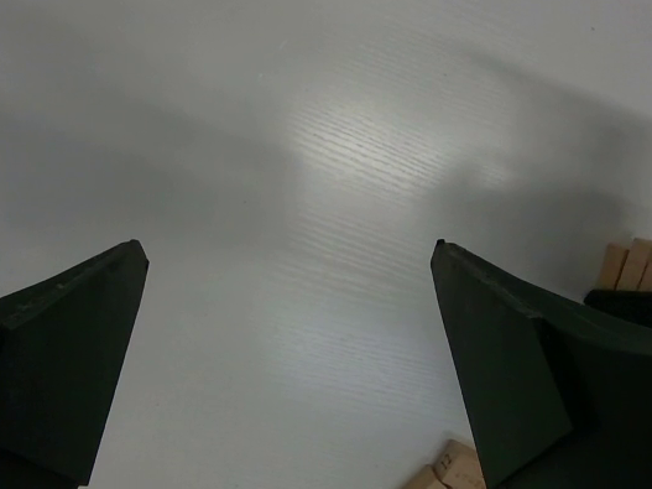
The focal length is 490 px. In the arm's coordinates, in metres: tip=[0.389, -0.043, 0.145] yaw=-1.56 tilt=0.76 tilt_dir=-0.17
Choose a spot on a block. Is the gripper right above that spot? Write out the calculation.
Block: pixel (615, 259)
Spot straight below the gripper: (256, 196)
Gap right in the picture ≈ 0.235 m
Gap up in the picture ≈ -0.050 m
Picture right, in the arm's axes = (cos(yaw), sin(yaw)) = (cos(-1.56), sin(-1.56)) = (0.011, -1.000)
Picture up, in the arm's axes = (-sin(yaw), cos(yaw)) = (1.000, 0.011)
Move = gap right * picture right + gap up * picture up = 0.235 * (0.011, -1.000) + (-0.050) * (1.000, 0.011) = (-0.047, -0.236) m
Goal = tip + move = (0.389, -0.043) + (-0.047, -0.236) = (0.342, -0.279) m
Length of the move = sqrt((-0.047)^2 + (-0.236)^2) = 0.241 m
Lined up (within 0.02 m)? 0.241 >= 0.02, so no
